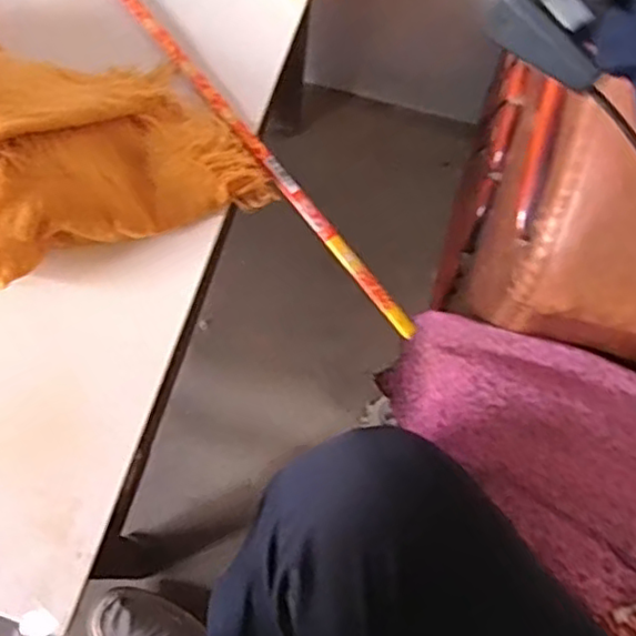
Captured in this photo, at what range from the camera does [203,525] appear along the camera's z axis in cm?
87.3

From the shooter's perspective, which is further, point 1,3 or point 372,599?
point 1,3

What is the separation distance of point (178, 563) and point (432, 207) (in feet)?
2.04

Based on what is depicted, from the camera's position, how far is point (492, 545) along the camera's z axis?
1.474 ft

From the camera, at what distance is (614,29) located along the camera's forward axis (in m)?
0.34

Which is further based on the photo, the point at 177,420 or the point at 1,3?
the point at 177,420

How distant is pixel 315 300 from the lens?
95.8 centimetres

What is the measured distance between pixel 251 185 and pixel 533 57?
9.69 inches

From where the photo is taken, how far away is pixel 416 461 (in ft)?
1.48

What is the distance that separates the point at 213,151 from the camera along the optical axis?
1.832ft

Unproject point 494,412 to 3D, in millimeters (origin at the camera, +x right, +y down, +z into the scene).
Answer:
(137, 74, 557)

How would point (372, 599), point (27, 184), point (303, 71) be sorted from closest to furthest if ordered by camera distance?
point (372, 599) < point (27, 184) < point (303, 71)

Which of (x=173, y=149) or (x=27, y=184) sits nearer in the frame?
(x=27, y=184)

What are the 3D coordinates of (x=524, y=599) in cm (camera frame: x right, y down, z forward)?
(12.4, 17.1, 43.3)

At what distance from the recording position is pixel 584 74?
380 mm

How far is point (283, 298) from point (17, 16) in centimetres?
47.5

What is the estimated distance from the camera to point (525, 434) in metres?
0.54

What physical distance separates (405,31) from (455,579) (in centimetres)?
75.8

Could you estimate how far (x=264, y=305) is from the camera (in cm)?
95.3

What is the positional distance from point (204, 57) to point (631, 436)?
0.47 meters

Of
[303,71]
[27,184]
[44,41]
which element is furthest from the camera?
[303,71]

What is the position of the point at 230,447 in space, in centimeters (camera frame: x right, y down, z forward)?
(-11.7, 17.2, 91.6)

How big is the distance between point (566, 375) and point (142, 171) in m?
0.37
